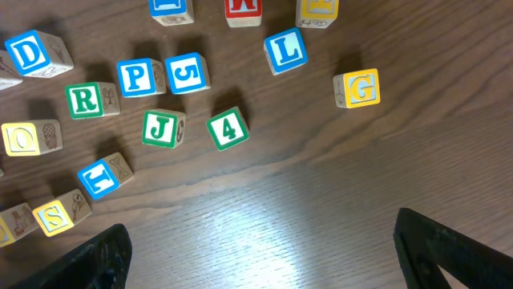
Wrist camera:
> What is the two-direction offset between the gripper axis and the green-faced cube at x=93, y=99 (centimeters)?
left: 14.1, up: 1.2
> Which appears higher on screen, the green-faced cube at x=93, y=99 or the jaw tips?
the green-faced cube at x=93, y=99
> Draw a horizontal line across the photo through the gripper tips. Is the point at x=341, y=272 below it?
yes
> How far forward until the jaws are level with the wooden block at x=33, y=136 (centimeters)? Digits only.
13.9
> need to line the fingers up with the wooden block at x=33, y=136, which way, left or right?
left
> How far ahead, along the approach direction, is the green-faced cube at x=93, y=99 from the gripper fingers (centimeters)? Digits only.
14.8
